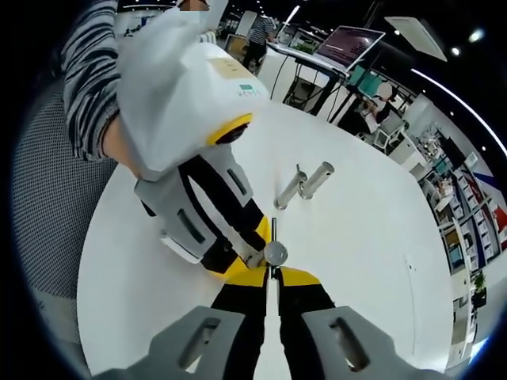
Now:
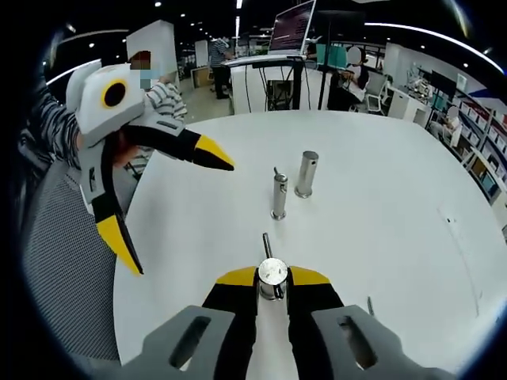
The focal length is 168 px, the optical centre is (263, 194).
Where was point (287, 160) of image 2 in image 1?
[299, 159]
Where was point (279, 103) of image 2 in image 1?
[296, 100]
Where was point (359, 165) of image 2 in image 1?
[355, 191]
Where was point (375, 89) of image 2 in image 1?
[388, 128]
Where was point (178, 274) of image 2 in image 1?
hidden
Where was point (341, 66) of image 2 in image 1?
[369, 95]
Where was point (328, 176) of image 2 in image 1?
[328, 189]
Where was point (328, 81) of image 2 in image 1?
[350, 102]
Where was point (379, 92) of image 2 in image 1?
[391, 132]
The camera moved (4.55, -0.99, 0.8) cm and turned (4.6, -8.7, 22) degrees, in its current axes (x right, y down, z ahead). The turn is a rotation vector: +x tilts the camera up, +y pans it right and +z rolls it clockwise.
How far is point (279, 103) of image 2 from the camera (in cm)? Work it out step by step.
Match in image 1: (296, 100)
Lens distortion: too large to triangulate
Depth by eye ≈ 230.7 cm
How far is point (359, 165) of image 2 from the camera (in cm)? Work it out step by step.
Match in image 1: (355, 191)
Lens distortion: too large to triangulate
Depth by eye ≈ 28.3 cm
